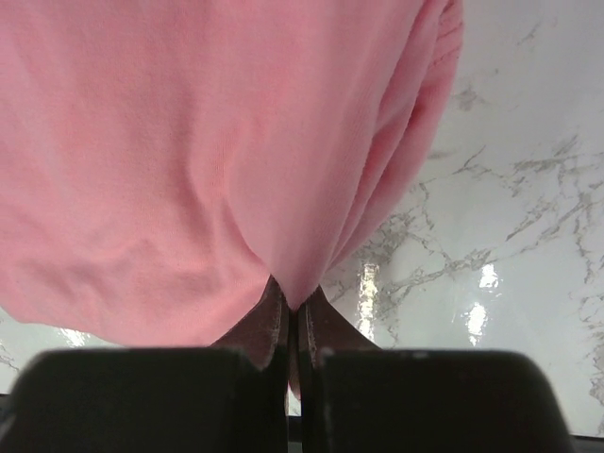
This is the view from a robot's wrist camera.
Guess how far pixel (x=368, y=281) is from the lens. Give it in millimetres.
202 millimetres
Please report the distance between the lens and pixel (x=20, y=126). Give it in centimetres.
15.4 centimetres
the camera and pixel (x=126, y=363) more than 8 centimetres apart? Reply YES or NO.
NO
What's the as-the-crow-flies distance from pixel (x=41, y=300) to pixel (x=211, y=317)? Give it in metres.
0.106 metres
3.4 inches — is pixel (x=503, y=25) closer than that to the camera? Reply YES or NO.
NO
